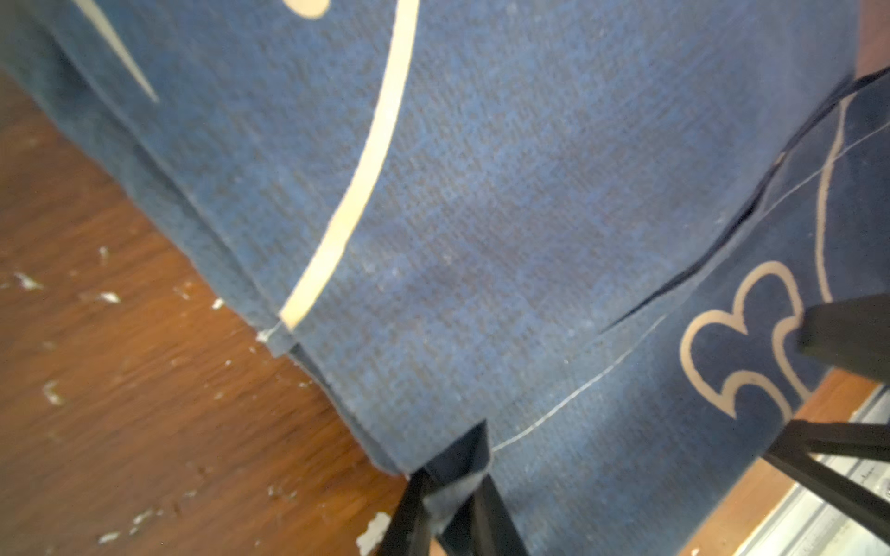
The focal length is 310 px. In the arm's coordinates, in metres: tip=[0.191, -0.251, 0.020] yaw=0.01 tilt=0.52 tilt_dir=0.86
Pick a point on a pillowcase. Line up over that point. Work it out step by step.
Pillowcase: pixel (482, 217)
Going straight down, the gripper lands at: (444, 459)
Error right in the image ≈ 0.007 m
Error up in the image ≈ 0.067 m
Image right, in the arm's axes = (cos(yaw), sin(yaw)) = (cos(0.01), sin(0.01)) = (1.000, 0.010)
Image up, in the arm's axes = (-sin(yaw), cos(yaw)) = (-0.010, 1.000)
Move = error right * image right + error up * image up = 0.007 * (1.000, 0.010) + 0.067 * (-0.010, 1.000) = (0.006, 0.067) m
New position = tip + move = (0.191, -0.251) + (0.006, 0.067) = (0.197, -0.184) m
Distance to move = sqrt(0.006^2 + 0.067^2) = 0.067 m
Already lined up (within 0.02 m)? 0.067 >= 0.02, so no
